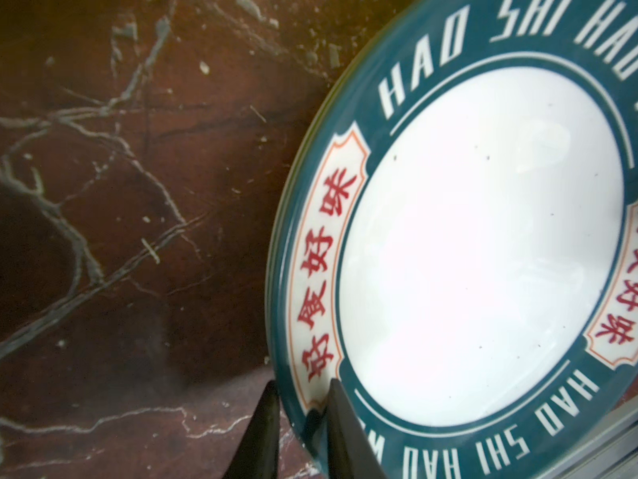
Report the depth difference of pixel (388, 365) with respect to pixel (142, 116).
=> 35 mm more distance.
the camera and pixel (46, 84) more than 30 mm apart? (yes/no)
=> Yes.
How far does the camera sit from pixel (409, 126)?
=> Close to 91 mm.
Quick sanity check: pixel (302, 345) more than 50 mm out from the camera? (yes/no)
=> Yes.
